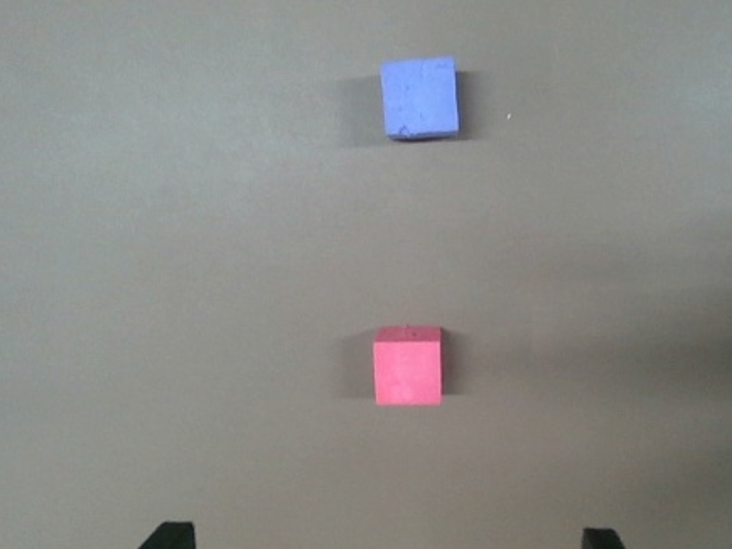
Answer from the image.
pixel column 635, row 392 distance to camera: 62.1 centimetres.
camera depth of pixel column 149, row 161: 64.5 centimetres.
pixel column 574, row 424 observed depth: 63.2 centimetres.
